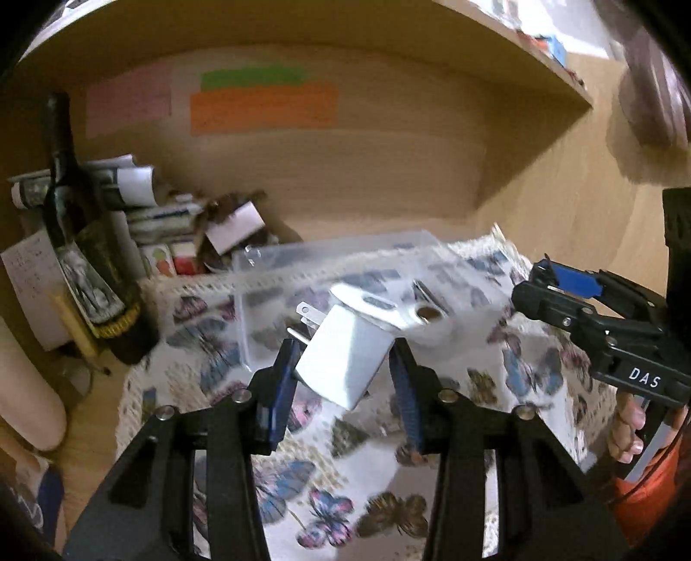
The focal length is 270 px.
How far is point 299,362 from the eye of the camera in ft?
0.354

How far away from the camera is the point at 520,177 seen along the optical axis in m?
0.377

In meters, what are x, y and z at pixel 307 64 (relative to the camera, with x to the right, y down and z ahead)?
(-0.051, -0.291, 0.271)

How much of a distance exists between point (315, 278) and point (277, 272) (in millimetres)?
57

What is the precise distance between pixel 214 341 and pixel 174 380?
6.3 centimetres

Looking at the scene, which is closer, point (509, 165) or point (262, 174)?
point (262, 174)

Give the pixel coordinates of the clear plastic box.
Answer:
(328,254)

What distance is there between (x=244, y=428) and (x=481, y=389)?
0.820 ft

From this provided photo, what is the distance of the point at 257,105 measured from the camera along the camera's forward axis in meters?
0.287

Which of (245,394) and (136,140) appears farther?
(136,140)

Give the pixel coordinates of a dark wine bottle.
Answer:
[82,241]

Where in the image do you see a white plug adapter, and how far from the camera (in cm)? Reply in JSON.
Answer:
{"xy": [343, 360], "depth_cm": 11.0}

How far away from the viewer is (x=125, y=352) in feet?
0.683

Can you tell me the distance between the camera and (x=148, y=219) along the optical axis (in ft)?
0.735

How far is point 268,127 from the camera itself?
311 millimetres

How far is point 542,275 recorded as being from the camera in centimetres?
15.7

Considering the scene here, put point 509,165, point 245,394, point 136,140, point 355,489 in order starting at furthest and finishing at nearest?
point 509,165
point 136,140
point 355,489
point 245,394

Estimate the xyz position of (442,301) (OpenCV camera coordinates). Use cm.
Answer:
(12.9, 3.0, 33.3)

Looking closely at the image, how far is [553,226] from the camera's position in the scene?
0.333 m

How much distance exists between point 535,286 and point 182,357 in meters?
0.307

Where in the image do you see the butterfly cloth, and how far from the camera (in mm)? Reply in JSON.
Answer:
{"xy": [310, 488], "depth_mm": 152}
